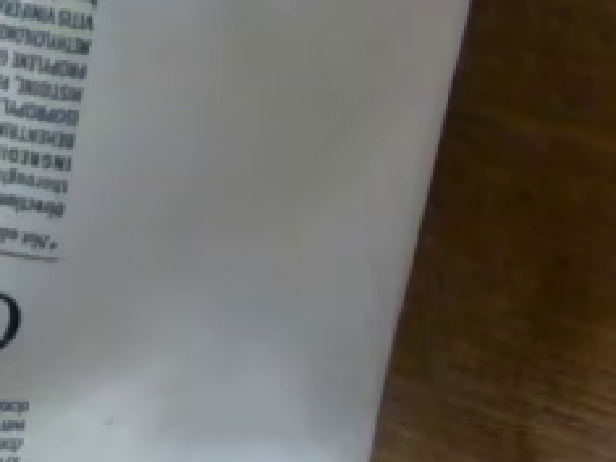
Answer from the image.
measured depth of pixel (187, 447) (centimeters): 8.5
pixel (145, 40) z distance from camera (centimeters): 6.5
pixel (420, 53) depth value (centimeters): 8.1
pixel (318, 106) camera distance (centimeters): 7.5
